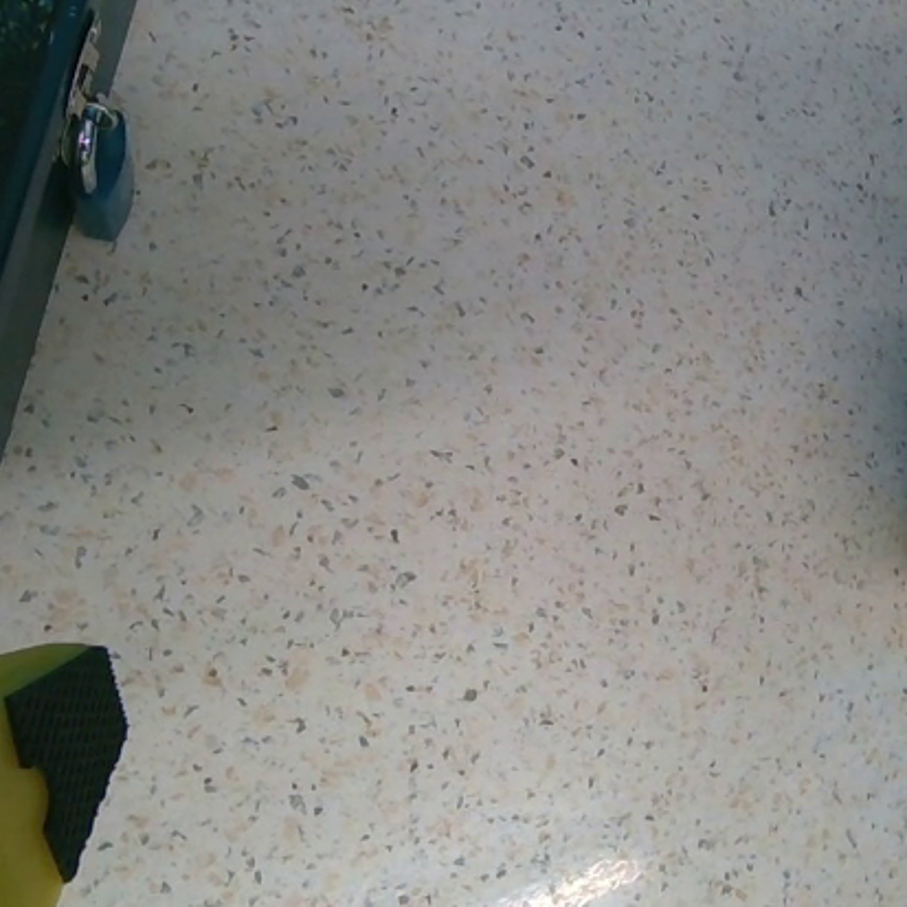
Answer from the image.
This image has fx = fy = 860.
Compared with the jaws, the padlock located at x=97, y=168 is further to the left in the image.
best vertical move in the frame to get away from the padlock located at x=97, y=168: down
